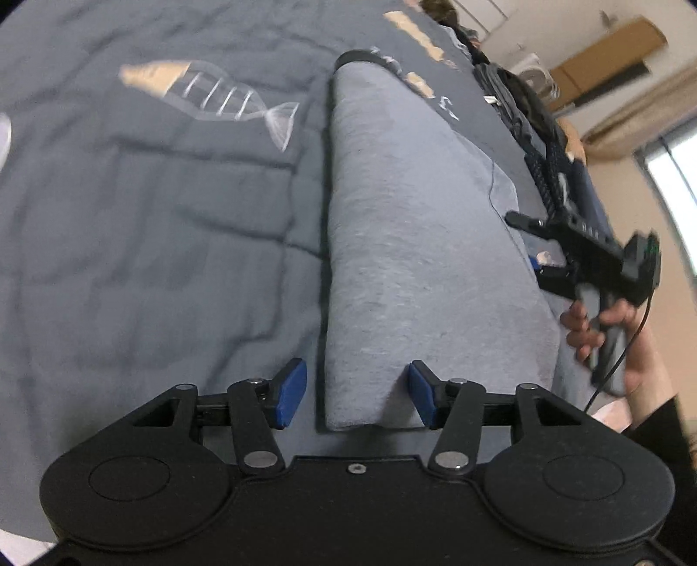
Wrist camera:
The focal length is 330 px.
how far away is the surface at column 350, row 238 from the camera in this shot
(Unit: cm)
18.6 centimetres

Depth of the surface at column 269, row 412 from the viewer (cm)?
9.4 centimetres

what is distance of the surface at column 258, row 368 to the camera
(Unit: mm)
140 millimetres

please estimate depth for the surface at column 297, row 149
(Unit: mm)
204 millimetres

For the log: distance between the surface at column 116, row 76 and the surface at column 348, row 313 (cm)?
20.3 centimetres

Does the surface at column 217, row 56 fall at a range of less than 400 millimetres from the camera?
Yes

